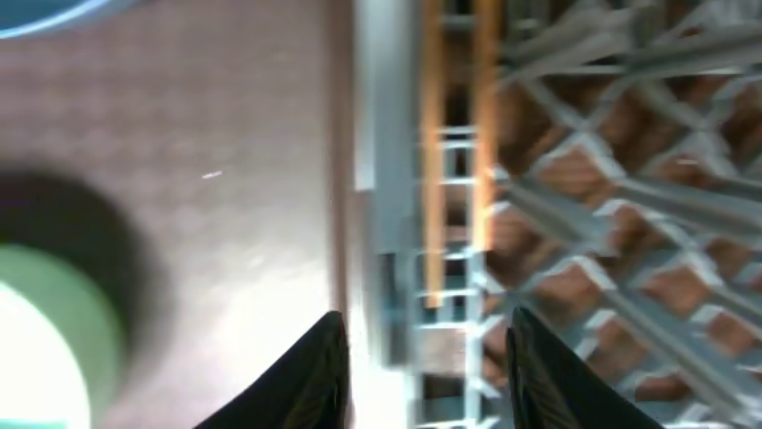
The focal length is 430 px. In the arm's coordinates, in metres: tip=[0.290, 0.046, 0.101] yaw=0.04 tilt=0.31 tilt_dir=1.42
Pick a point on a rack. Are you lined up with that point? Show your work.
Rack: pixel (380, 85)
Going straight down, the gripper lands at: (415, 318)
Offset right in the picture: about -0.009 m
Offset up in the picture: about 0.057 m
Picture right, in the arm's axes = (cos(yaw), sin(yaw)) = (cos(0.04), sin(0.04)) = (0.999, 0.040)
Picture up, in the arm's axes = (-sin(yaw), cos(yaw)) = (-0.040, 0.999)
Move = offset right * picture right + offset up * picture up = -0.009 * (0.999, 0.040) + 0.057 * (-0.040, 0.999) = (-0.011, 0.057) m
New position = tip + move = (0.290, 0.046) + (-0.011, 0.057) = (0.279, 0.103) m
Distance to move = sqrt((-0.011)^2 + 0.057^2) = 0.058 m
Lined up (within 0.02 m)? 0.058 >= 0.02, so no
